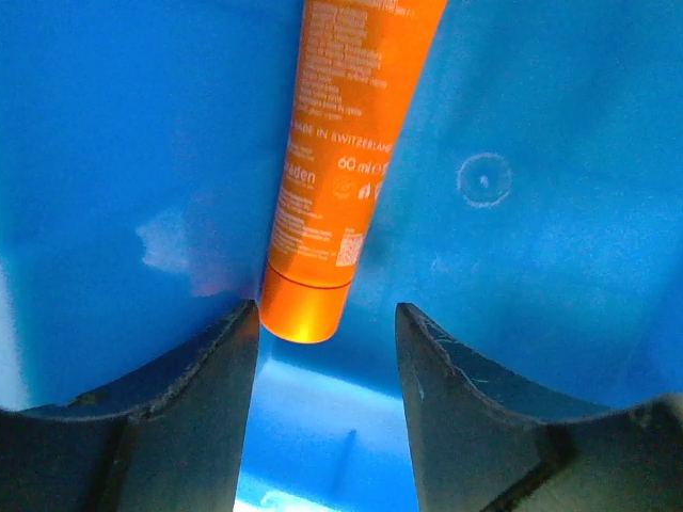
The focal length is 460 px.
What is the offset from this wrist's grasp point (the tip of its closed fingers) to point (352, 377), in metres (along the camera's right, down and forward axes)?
(0.010, 0.030, 0.038)

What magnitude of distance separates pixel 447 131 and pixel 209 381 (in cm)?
10.0

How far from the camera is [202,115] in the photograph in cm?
9.4

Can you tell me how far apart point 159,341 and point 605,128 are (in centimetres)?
13.2

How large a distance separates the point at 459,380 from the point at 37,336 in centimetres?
7.2

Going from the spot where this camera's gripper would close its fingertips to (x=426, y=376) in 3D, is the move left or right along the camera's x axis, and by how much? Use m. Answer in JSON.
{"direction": "right", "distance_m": 0.024}

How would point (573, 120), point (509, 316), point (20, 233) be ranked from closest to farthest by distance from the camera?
point (20, 233) → point (573, 120) → point (509, 316)

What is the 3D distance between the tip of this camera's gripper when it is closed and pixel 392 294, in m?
0.031

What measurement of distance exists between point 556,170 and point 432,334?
0.220 ft

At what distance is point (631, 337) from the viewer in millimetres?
151

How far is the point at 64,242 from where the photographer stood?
72mm

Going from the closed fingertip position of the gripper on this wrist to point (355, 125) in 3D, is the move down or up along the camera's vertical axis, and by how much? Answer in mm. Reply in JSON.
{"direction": "up", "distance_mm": 54}

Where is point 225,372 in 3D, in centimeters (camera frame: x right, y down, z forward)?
(-2.7, 2.7, 10.5)

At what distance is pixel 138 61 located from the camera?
0.075 metres

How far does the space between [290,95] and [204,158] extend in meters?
0.039

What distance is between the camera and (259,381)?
0.599 feet

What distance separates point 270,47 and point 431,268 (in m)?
0.088

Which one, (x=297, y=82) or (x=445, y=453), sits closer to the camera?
(x=445, y=453)

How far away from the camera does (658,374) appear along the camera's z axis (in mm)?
146

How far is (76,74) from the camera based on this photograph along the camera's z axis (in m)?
0.065

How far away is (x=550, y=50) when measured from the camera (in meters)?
0.127

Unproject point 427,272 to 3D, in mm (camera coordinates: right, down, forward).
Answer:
(30, 6, 161)

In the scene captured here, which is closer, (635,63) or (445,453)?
(445,453)

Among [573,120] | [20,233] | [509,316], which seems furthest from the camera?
[509,316]

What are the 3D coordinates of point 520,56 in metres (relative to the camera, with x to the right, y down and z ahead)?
(0.050, -0.056, 0.129)

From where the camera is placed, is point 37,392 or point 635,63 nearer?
point 37,392

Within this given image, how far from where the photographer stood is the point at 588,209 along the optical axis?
5.50 inches
